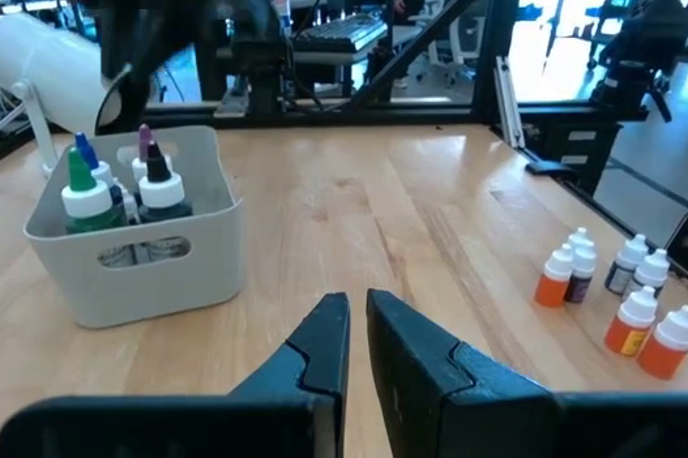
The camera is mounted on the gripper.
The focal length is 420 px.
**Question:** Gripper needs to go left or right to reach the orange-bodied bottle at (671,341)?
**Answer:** That's right.

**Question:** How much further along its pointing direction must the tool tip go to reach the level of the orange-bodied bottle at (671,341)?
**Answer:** 11.3 cm along the approach axis.

